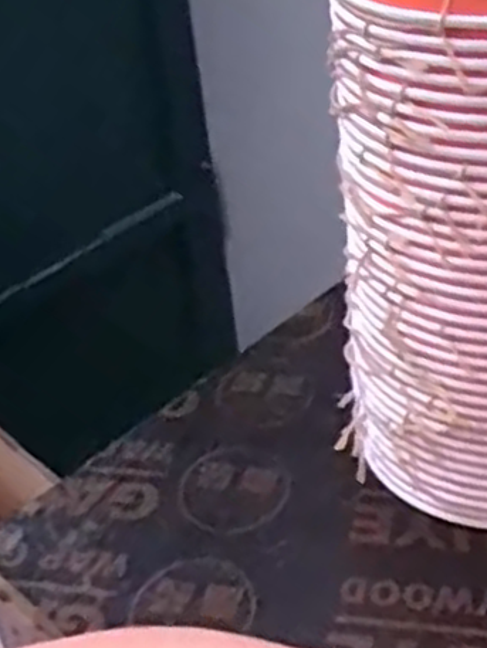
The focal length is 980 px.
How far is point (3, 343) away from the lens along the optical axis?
5.048 ft

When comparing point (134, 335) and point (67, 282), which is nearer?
point (67, 282)

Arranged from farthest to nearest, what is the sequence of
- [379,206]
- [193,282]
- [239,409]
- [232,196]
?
1. [193,282]
2. [232,196]
3. [239,409]
4. [379,206]

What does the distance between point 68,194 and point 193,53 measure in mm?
305

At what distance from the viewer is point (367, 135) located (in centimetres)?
43.9

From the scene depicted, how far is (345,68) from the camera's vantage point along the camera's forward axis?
438mm

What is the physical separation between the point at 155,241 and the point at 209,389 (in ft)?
3.36

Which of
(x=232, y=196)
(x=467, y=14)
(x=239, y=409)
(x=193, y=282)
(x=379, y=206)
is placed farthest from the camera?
(x=193, y=282)

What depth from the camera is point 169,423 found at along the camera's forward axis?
2.076ft

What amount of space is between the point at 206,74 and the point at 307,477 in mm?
1075

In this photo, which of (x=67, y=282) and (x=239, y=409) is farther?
(x=67, y=282)

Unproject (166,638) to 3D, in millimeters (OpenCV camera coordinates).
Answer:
(-25, 105, 348)

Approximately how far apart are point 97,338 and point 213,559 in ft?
3.84

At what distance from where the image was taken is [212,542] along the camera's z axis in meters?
0.56

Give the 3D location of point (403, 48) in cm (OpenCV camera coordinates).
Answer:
(6.6, -11.4, 39.4)

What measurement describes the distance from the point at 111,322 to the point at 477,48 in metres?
1.36

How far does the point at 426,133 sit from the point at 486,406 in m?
0.15

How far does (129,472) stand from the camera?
23.60 inches

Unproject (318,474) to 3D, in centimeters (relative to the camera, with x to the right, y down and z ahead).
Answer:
(4.4, 8.7, 58.4)

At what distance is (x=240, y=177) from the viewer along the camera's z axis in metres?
1.59

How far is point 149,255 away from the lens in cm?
167.0

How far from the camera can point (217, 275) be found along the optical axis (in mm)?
1831

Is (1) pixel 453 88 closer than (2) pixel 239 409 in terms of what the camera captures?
Yes
